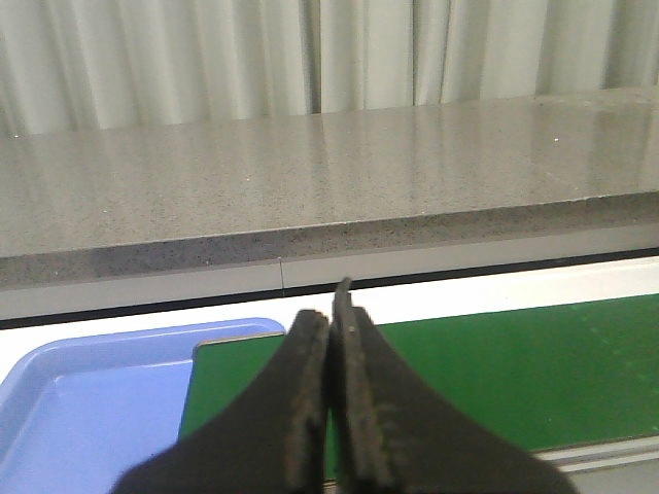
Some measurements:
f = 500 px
[request] Can you measure the surface at [95, 15] to the surface at [580, 100]? A rough figure will do.
[reply] 41 inches
[request] Quick one: depth of the blue tray located at [82, 413]? A rough figure will do.
[reply] 18 inches
[request] Of the two, the surface at [467, 208] and the surface at [101, 401], which one is farther back?
[reply] the surface at [467, 208]
[request] Which sits closer to the camera, the surface at [215, 384] or the surface at [95, 15], in this frame?
[reply] the surface at [215, 384]
[request] Let me know the depth of the surface at [131, 450]. A rough figure will do.
[reply] 17 inches
[request] please estimate depth for the surface at [580, 100]
A rough figure will do.
[reply] 43 inches
[request] What's the depth to the surface at [454, 103]? A rough figure will do.
[reply] 47 inches
